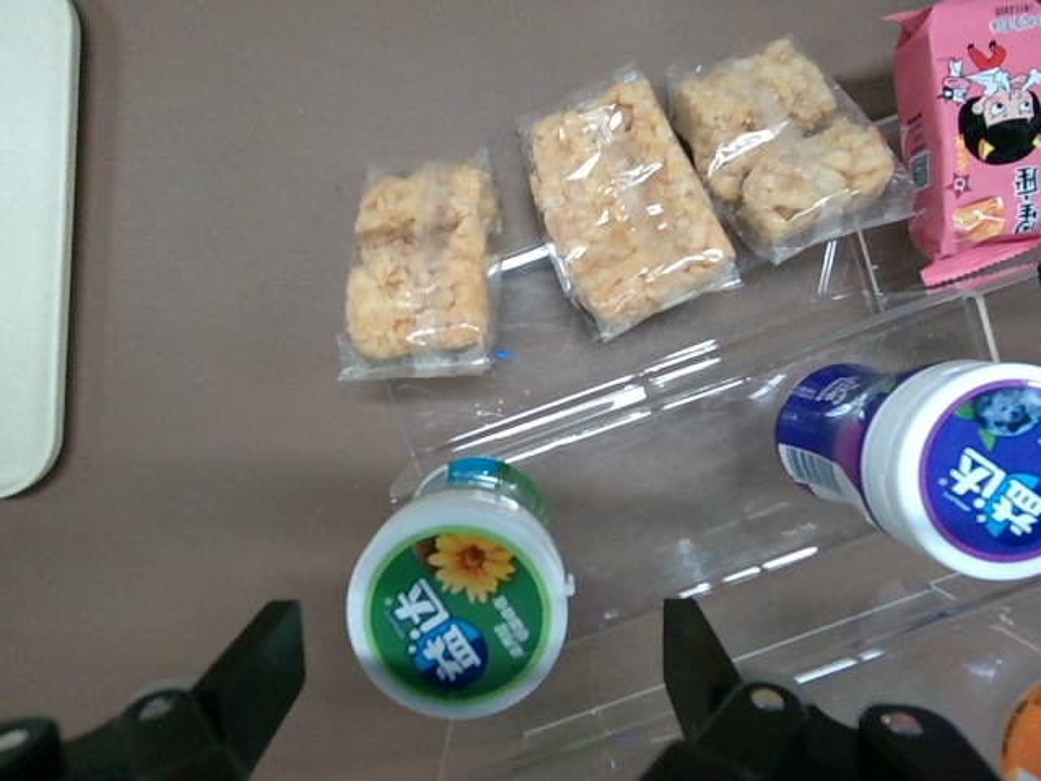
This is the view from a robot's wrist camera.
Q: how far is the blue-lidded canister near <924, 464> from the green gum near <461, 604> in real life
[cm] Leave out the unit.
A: 11.9
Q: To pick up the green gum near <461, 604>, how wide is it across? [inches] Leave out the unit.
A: 2.2
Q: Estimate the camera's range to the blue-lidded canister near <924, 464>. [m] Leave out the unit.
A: 0.153
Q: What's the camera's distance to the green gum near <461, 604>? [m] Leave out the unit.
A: 0.153
